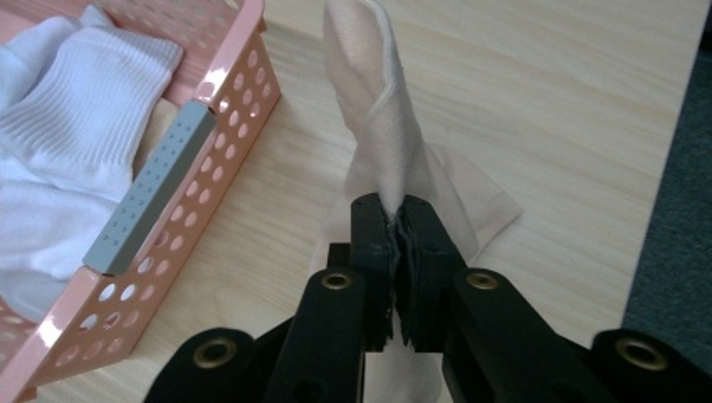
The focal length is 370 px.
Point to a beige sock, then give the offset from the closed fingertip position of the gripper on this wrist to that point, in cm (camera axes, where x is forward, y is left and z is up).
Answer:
[378,118], offset (-1.8, 0.3, 2.8)

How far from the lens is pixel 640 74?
0.24 metres

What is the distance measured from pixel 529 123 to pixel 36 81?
1.032ft

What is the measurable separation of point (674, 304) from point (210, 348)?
42.01 inches

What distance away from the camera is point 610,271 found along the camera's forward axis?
206 millimetres

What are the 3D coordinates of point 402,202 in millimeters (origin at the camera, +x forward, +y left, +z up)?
(107, -14, 0)

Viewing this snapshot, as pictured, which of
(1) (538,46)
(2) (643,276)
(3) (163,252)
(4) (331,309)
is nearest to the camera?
(4) (331,309)

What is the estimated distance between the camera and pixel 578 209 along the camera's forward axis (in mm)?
217

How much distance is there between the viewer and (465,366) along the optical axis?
2.73 inches

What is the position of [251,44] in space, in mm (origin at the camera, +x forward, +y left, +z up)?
(184, 53, 79)

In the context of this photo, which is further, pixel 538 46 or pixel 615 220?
pixel 538 46

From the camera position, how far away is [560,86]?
0.24 meters

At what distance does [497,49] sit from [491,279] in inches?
8.88

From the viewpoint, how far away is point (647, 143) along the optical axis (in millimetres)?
225

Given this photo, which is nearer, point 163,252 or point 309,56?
point 163,252

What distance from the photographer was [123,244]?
0.14m

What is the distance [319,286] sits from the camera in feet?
0.23

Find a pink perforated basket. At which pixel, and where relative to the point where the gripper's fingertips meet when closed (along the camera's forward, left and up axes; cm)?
(168, 177), offset (3.7, 8.5, 1.6)

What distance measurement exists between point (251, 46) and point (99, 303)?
0.14m
